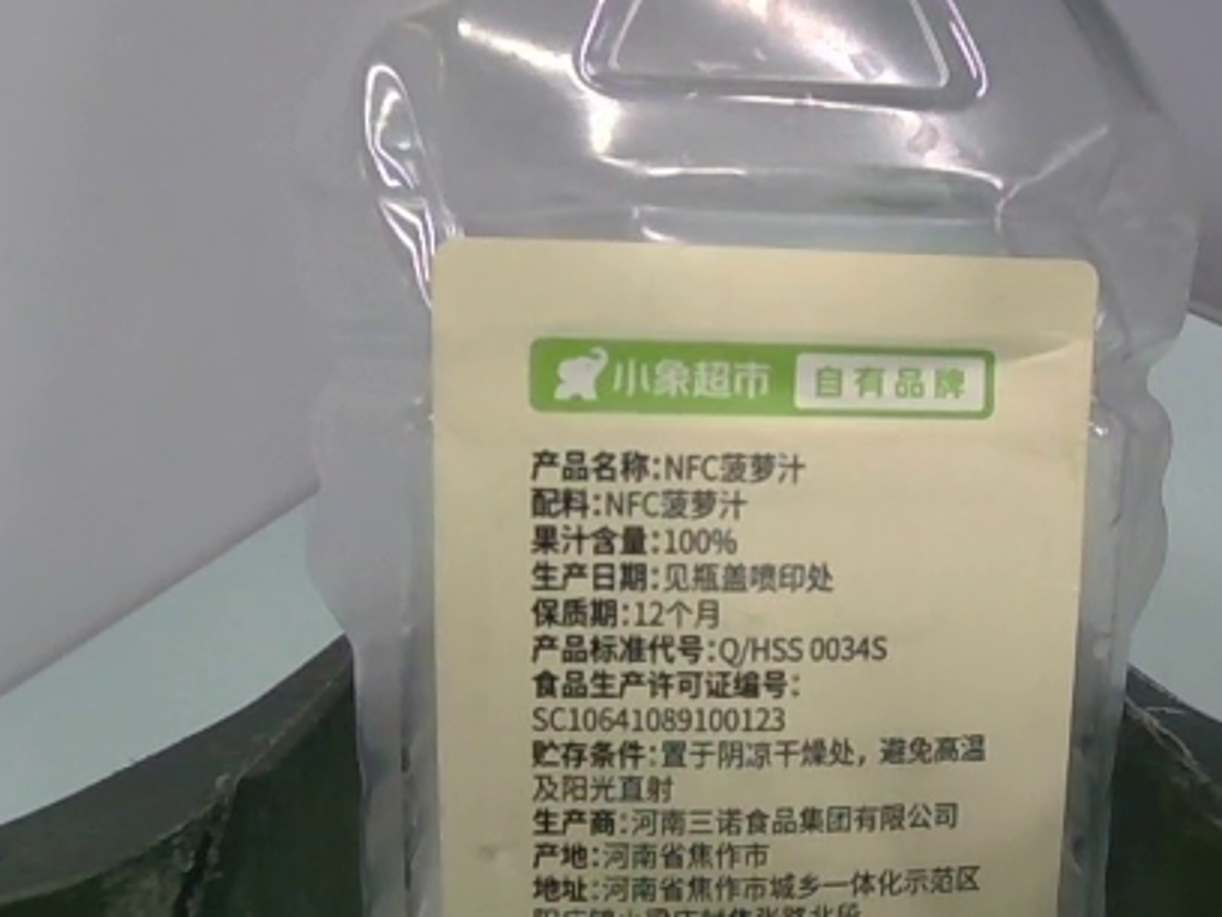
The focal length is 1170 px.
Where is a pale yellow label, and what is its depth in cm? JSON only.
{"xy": [765, 492], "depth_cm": 9.5}
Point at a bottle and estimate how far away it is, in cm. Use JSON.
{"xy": [729, 16], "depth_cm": 9.8}
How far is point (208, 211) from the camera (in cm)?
63.6
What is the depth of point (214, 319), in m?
0.665
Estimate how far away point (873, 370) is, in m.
0.096
